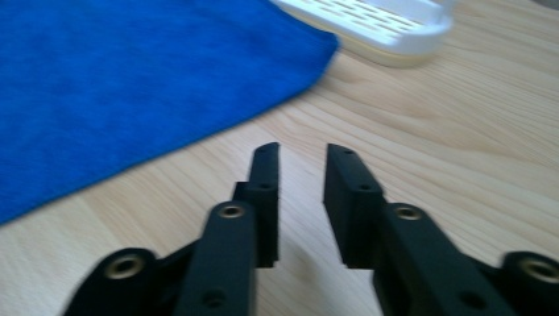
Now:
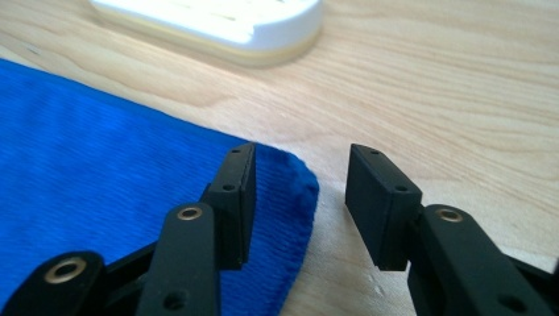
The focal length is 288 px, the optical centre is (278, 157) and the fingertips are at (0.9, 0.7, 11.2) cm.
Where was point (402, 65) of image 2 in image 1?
[498, 86]
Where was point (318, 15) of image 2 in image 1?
[442, 39]
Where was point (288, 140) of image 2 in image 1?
[412, 115]
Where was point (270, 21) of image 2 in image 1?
[414, 33]
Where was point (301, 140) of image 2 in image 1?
[422, 117]
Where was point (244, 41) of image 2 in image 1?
[388, 44]
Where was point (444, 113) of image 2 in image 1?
[533, 123]
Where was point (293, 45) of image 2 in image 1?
[420, 55]
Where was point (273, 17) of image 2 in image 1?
[417, 31]
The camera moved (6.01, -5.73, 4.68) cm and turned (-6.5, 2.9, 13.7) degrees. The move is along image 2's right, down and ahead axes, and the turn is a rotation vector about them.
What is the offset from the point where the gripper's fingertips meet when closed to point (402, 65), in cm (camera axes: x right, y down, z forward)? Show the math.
Same point in image 1: (498, 86)
Lens distortion: small
Corrected for the turn = (498, 86) rotated by (6.5, -2.9, -13.7) degrees = (458, 4)
Disparity in y = 4 - 65 = -61 px
Pixels from centre = 4 - 157 = -153 px
Depth = (focal length * move down - pixels from centre * move ahead) / disparity = (288 * (-5.73) - (-153) * 4.68) / (-61) = (-1650.24 - (-716.04)) / (-61) = -934.2 / (-61) = 15.3 cm
Right of the camera = (x - centre x) * depth / focal length = (402 - 278) * 15.3 / 288 = 6.6 cm
Down from the camera = (y - centre y) * depth / focal length = (65 - 157) * 15.3 / 288 = -4.9 cm
From the fingertips = (right, down, depth) - fingertips = (6.6, -4.9, 15.3) - (0.9, 0.7, 11.2) = (5.7, -5.6, 4.1) cm
Between the fingers? no
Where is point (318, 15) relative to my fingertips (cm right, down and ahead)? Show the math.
Same point in image 1: (442, 39)
Lens distortion: small
Corrected for the turn = (442, 39) rotated by (6.5, -2.9, -13.7) degrees = (395, -33)
Disparity in x = 395 - 318 = 77 px
Pixels from centre = 395 - 278 = 117 px
Depth = (focal length * move right - pixels from centre * move ahead) / disparity = (288 * 6.01 - 117 * 4.68) / 77 = (1730.88 - 547.56) / 77 = 1183.32 / 77 = 15.4 cm
Right of the camera ~ 2.1 cm
Down from the camera ~ -7.8 cm
From the fingertips = (right, down, depth) - fingertips = (2.1, -7.8, 15.4) - (0.9, 0.7, 11.2) = (1.2, -8.5, 4.2) cm
Between the fingers? no
